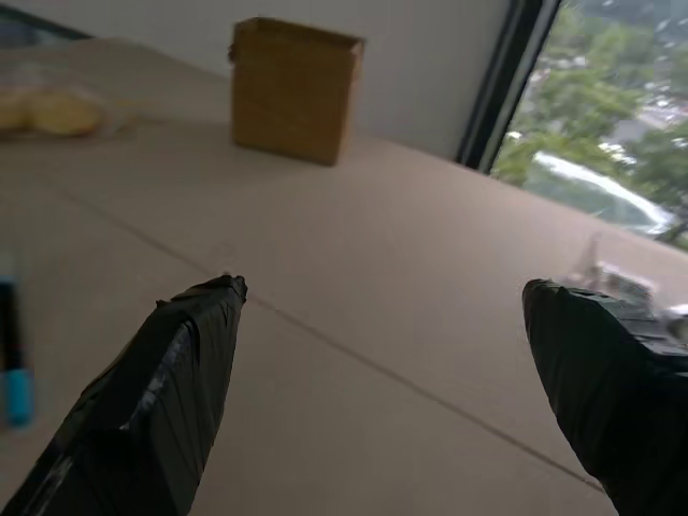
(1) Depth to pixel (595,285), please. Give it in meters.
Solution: It's 0.405 m away.
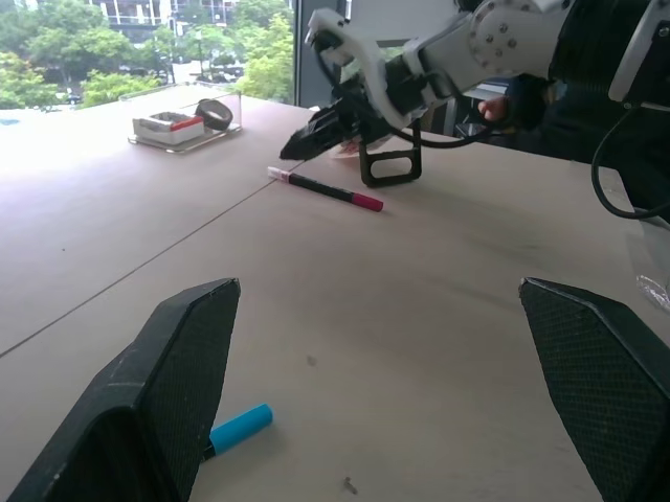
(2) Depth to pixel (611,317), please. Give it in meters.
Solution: It's 0.072 m away.
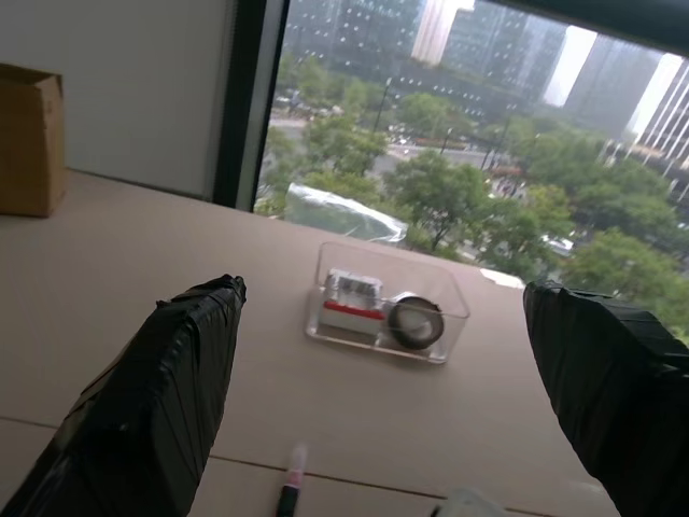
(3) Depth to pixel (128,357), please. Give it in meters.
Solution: It's 0.063 m away.
